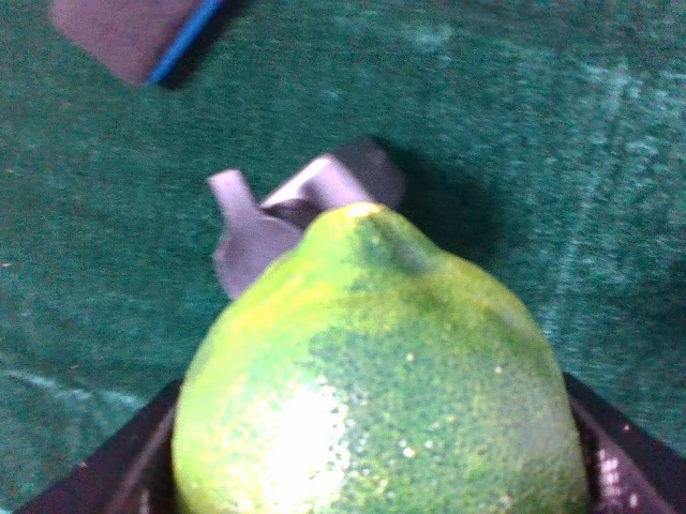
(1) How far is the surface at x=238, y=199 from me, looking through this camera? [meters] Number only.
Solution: 0.195
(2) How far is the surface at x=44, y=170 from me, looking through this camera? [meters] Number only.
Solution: 0.348
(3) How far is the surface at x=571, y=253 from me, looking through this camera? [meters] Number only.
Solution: 0.315
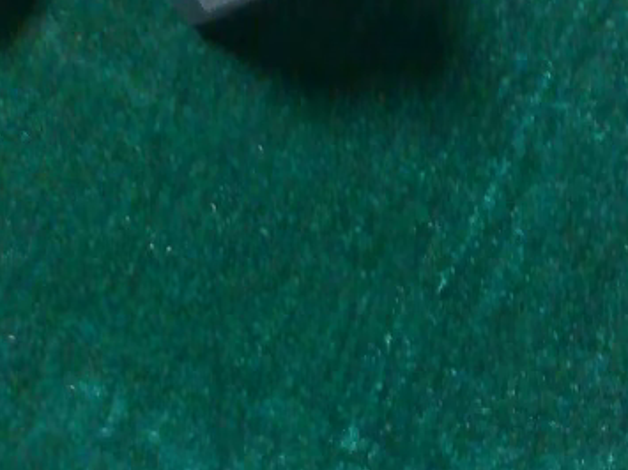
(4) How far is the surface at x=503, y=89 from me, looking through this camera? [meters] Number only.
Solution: 0.376
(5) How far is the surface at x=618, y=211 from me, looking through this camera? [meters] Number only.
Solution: 0.370
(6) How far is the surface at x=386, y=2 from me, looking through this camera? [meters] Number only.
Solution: 0.381
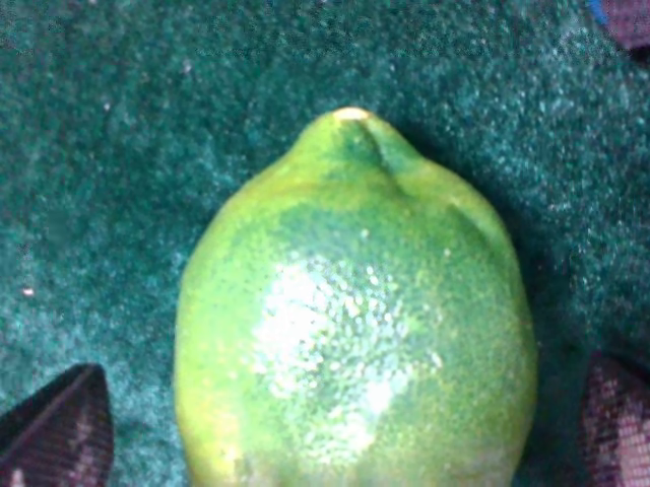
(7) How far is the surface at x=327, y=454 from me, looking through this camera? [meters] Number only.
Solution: 0.083
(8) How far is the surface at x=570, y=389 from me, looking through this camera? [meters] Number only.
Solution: 0.145
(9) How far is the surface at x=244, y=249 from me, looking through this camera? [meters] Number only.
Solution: 0.086
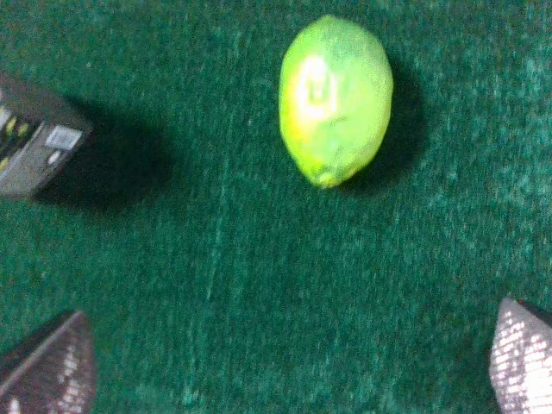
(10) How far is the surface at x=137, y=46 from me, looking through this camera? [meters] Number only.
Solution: 0.327
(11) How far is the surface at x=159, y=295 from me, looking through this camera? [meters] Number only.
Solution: 0.326
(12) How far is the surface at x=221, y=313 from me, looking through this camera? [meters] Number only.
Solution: 0.324
